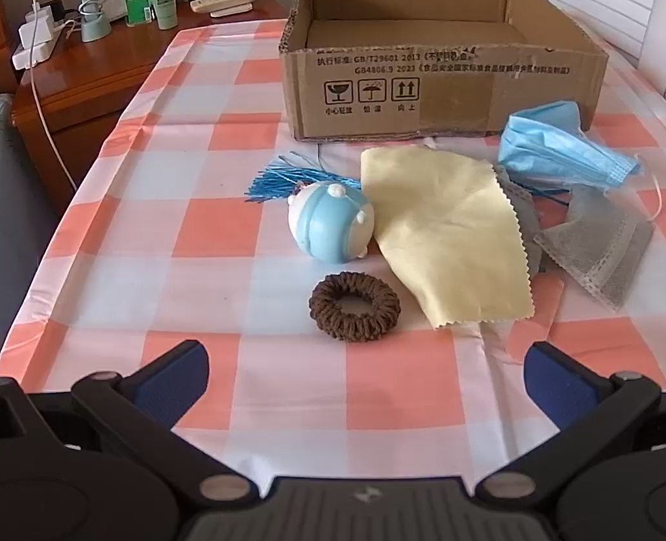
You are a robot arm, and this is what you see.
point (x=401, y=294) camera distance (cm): 26.3
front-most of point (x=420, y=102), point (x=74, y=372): point (x=74, y=372)
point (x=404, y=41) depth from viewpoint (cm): 45.7
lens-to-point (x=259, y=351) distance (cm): 24.5
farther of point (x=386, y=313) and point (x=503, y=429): point (x=386, y=313)
